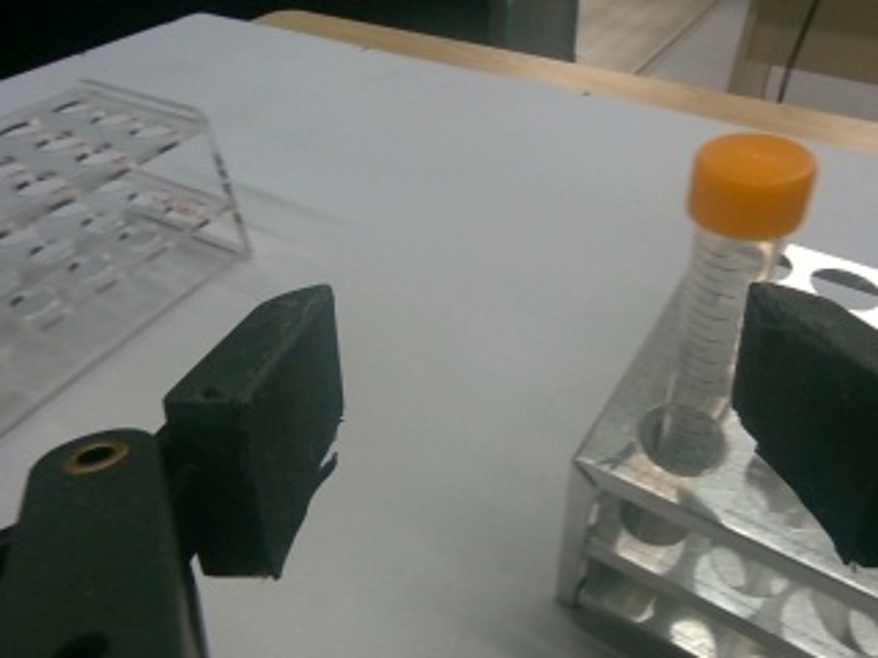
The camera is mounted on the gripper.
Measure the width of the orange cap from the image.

I'd say 20 mm.

